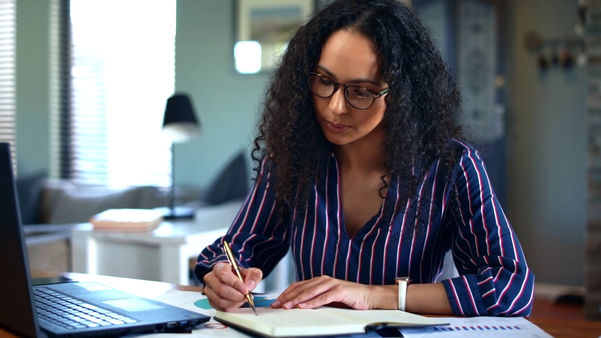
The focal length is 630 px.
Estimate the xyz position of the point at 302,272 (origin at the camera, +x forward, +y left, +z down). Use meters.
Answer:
(1.42, 0.00, 0.23)

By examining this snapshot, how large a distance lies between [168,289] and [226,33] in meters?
2.81

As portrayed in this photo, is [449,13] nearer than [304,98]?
No

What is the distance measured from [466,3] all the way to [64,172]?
2952mm

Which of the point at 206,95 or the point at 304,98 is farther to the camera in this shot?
the point at 206,95

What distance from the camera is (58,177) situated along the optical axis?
4.51 metres

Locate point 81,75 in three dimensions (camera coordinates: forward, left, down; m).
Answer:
(4.39, 1.53, -0.65)

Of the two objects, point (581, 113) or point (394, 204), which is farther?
point (581, 113)

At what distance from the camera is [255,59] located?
3744 millimetres

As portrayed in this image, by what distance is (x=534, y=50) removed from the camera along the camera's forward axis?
4027 mm

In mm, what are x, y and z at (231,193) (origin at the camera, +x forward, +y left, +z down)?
(3375, 372, 132)

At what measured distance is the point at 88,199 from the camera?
12.7 feet

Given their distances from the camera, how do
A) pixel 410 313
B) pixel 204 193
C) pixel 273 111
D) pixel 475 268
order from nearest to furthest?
pixel 410 313 → pixel 475 268 → pixel 273 111 → pixel 204 193

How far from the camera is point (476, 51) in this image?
3930 mm

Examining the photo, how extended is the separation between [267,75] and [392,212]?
2401 mm

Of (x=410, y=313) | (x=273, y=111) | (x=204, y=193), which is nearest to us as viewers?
(x=410, y=313)

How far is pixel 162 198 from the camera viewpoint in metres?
3.66

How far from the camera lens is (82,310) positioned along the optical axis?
0.98 metres

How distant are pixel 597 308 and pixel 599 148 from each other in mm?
707

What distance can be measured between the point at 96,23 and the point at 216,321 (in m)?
3.71

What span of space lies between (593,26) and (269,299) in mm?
2221

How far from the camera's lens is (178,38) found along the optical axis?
13.0ft

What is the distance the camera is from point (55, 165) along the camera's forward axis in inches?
177
